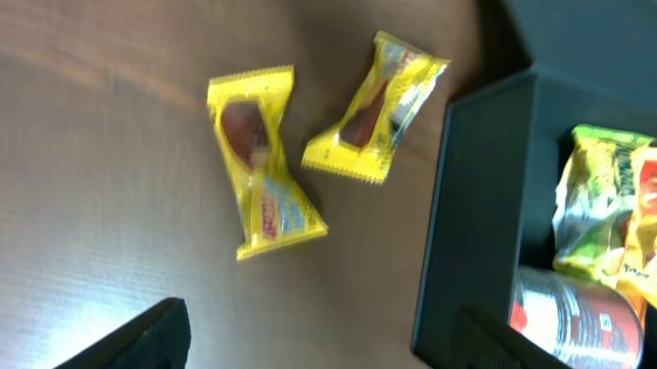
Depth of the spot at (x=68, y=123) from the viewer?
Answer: 21.2 cm
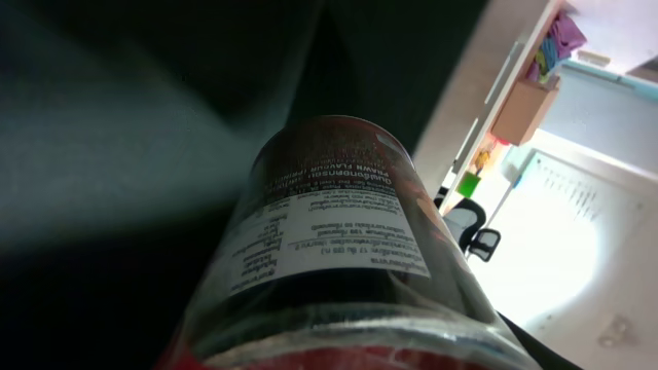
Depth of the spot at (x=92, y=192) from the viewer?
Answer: 12.2 cm
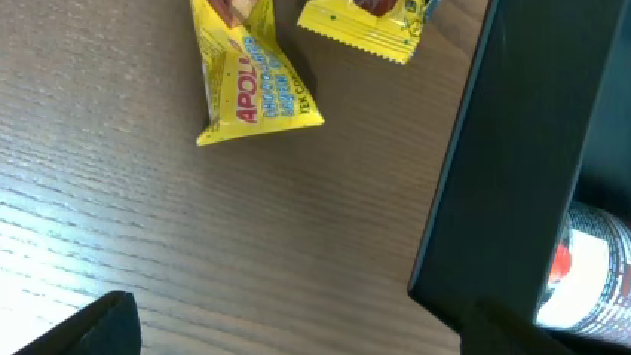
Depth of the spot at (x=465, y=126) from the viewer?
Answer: 25.7 cm
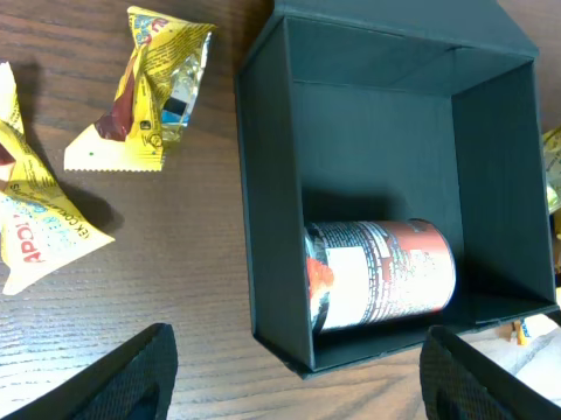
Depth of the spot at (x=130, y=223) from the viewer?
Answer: 23.2 cm
